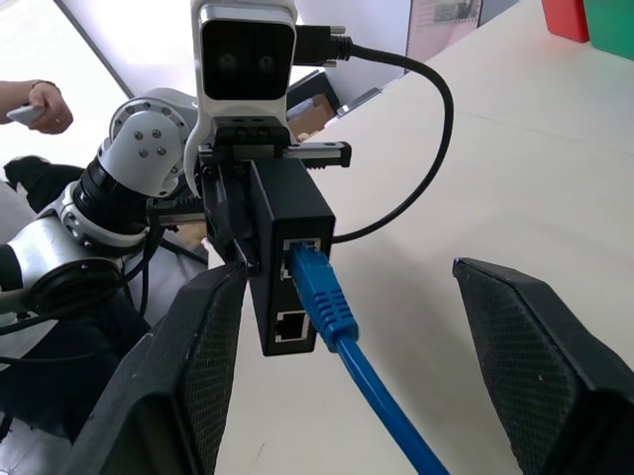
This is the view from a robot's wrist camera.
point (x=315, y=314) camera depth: 10.9 cm
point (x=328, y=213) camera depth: 13.2 cm
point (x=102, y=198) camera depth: 26.4 cm
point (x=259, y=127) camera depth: 18.2 cm
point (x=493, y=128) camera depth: 40.8 cm
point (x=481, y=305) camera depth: 8.8 cm
